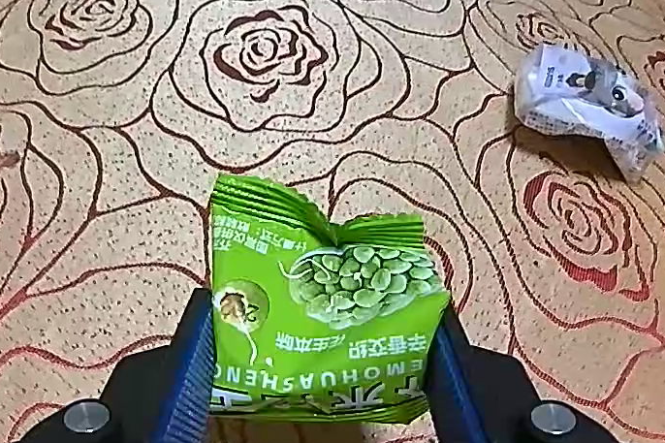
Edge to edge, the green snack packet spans 1.8in.
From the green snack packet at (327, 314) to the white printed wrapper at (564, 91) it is 7.0in.
